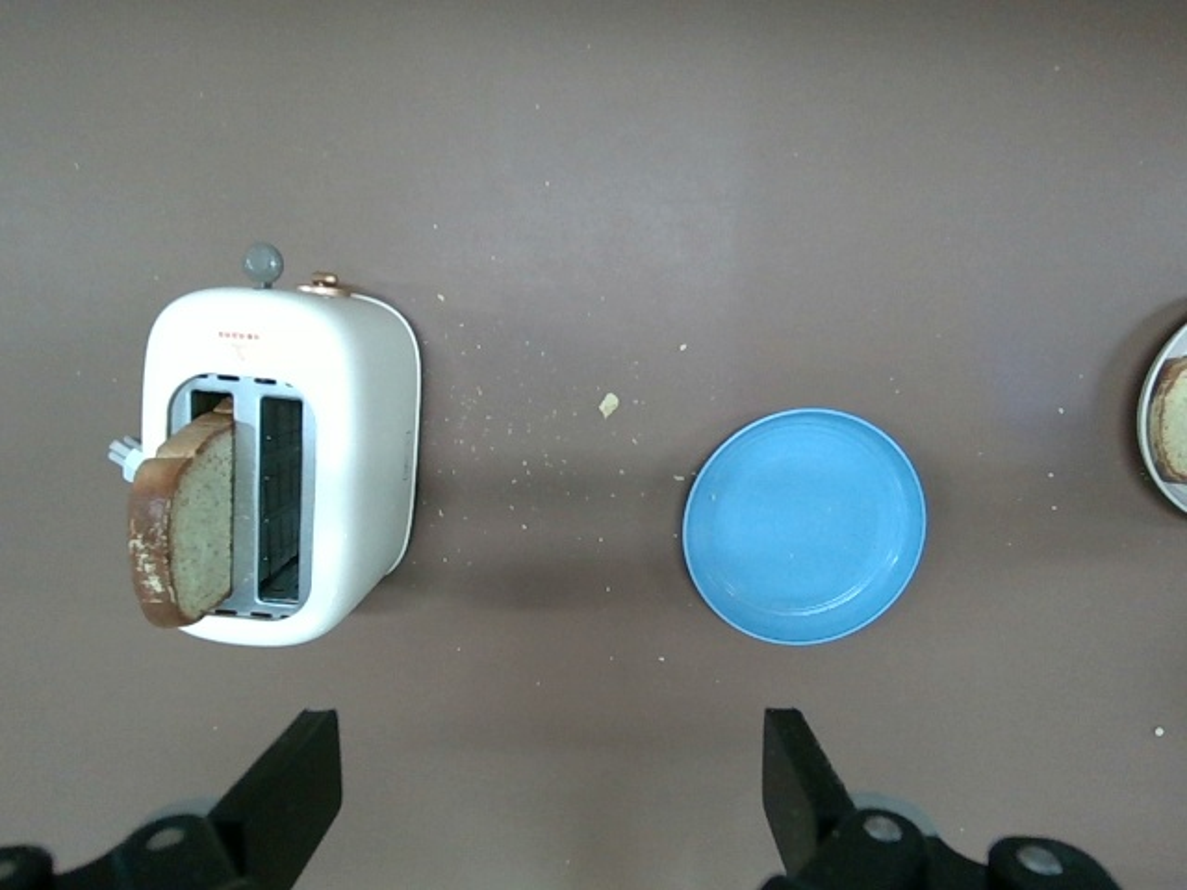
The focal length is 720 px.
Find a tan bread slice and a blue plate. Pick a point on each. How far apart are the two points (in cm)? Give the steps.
Tan bread slice: at (178, 505), depth ~ 37.0 cm
Blue plate: at (805, 514), depth ~ 59.7 cm
Gap in the image plane ~ 39.0 cm
Depth gap = 59.7 - 37.0 = 22.7 cm
Straight-line distance = sqrt(gap in the image plane**2 + depth gap**2) = sqrt(39.0**2 + 22.7**2) = 45.1 cm
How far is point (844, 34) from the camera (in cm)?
53.7
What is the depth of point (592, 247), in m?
0.563
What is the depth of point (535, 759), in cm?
63.9
